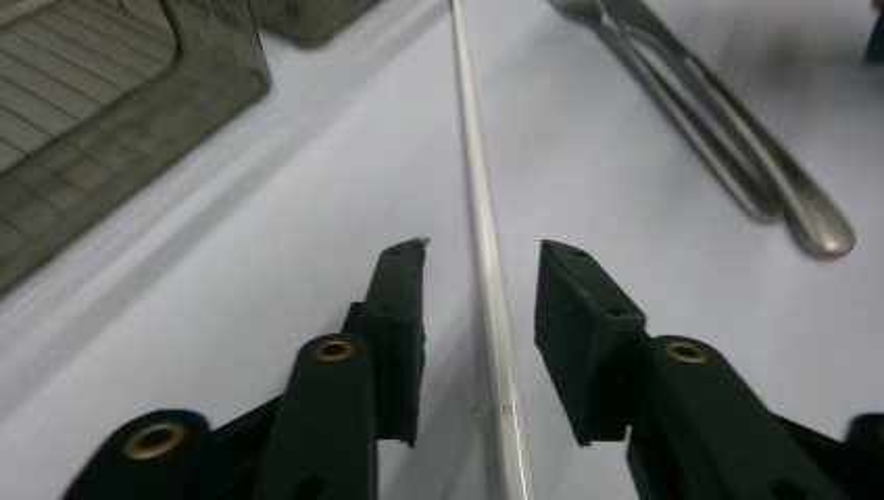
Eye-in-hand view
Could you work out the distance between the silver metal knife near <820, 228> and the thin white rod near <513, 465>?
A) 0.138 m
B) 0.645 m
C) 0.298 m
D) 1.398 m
A

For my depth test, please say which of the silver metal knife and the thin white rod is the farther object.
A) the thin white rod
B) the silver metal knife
B

